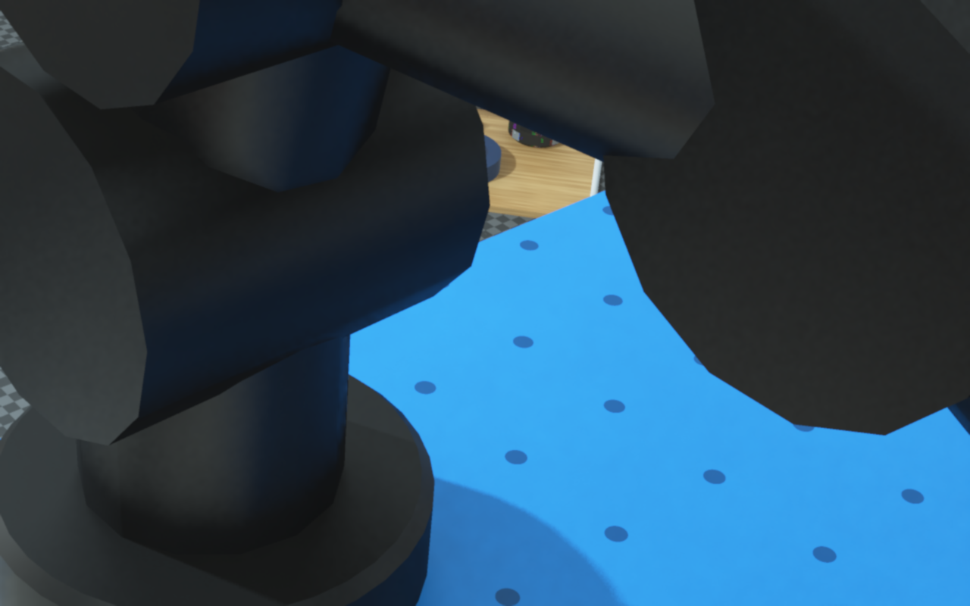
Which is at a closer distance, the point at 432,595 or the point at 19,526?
the point at 19,526

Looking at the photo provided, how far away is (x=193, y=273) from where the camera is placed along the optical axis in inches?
15.16

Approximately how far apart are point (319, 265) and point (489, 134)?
1905 millimetres

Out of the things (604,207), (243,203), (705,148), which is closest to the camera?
(705,148)

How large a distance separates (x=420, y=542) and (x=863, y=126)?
224 mm

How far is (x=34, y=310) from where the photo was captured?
41.8cm

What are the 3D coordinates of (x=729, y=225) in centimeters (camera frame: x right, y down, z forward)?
(4.8, -1.5, 33.5)

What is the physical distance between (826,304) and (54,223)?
0.179 m

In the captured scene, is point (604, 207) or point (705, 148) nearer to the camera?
point (705, 148)

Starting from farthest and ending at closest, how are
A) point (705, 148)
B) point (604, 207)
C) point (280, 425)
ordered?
point (604, 207) → point (280, 425) → point (705, 148)

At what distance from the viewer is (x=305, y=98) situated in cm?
38.0

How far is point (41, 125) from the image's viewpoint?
38.1 centimetres

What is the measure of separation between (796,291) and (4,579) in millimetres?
248

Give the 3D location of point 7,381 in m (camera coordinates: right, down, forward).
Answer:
(-0.501, 0.082, 1.790)

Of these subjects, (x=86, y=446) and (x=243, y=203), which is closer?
(x=243, y=203)

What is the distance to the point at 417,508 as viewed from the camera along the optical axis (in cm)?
48.7

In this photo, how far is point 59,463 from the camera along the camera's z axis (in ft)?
1.608

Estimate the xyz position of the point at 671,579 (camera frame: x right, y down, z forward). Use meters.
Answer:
(0.057, 0.085, 0.524)

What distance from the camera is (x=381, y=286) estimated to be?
17.11 inches

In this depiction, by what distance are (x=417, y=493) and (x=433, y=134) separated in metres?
0.117

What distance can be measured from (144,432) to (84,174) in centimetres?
9.3

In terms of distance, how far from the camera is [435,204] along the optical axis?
0.432m

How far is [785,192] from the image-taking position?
0.322 meters
